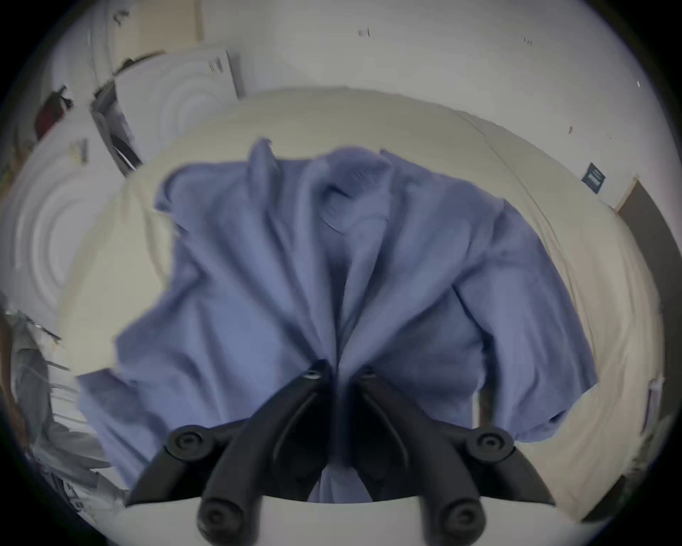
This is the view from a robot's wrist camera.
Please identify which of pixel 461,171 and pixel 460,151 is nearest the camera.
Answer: pixel 461,171
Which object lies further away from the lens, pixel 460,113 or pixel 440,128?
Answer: pixel 460,113
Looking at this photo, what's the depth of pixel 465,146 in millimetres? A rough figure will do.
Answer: 349 mm
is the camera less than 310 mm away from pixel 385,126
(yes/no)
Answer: no
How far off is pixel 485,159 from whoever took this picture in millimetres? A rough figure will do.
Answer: 309 mm
